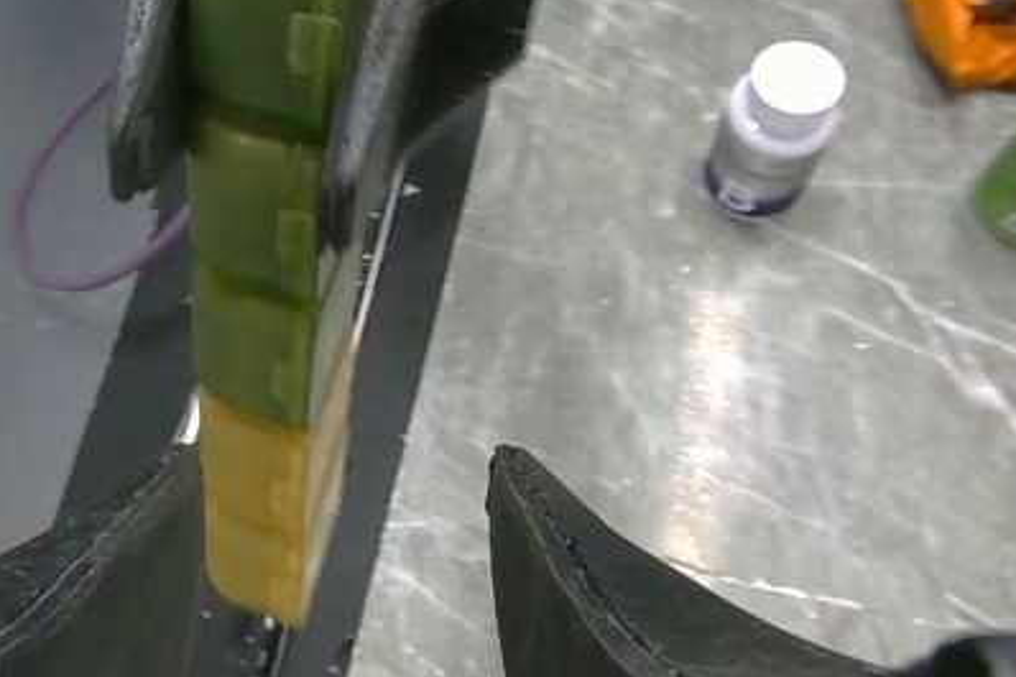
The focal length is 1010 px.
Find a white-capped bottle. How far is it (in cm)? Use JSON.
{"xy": [779, 121], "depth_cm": 44.4}
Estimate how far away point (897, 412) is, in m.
0.469
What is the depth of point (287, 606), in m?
0.198
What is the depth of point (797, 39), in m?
0.554
